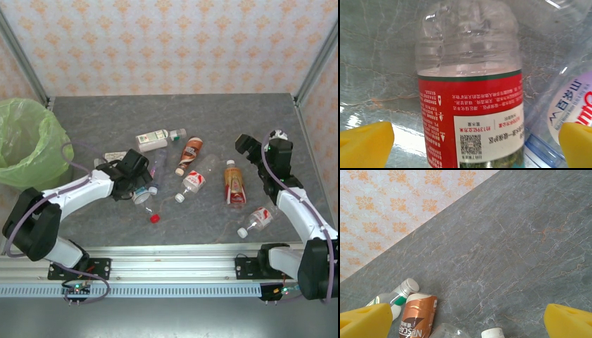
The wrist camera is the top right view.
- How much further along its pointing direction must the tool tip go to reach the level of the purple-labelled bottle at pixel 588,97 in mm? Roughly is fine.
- 25 mm.
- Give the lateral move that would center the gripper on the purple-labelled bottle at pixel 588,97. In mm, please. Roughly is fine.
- Right: 77 mm.
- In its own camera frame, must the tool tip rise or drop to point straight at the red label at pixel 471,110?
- Up.
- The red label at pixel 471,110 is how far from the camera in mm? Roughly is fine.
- 81 mm.
